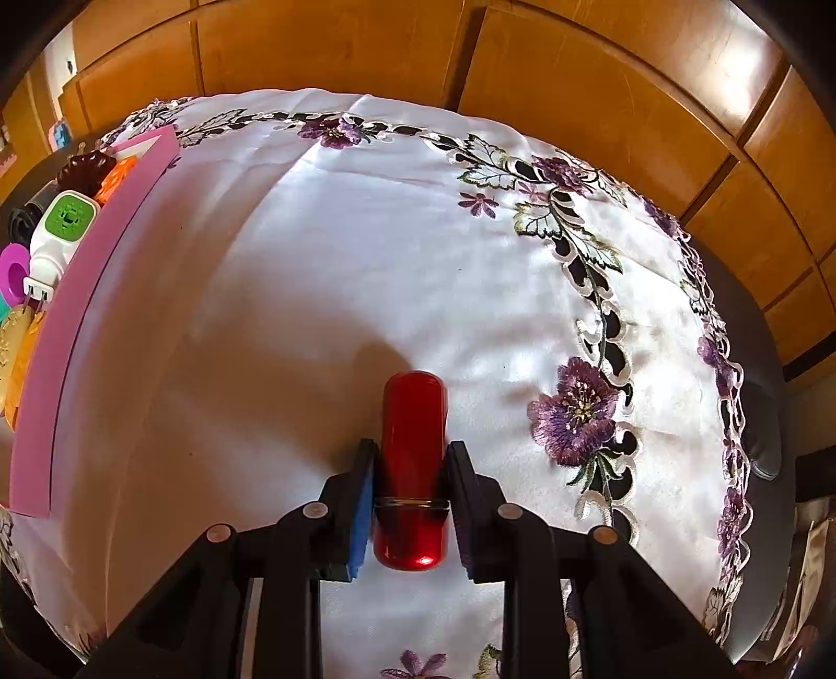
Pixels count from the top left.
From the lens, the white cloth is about 15 centimeters away.
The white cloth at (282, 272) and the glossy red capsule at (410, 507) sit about 13 centimeters from each other.
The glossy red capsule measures 2 centimeters across.
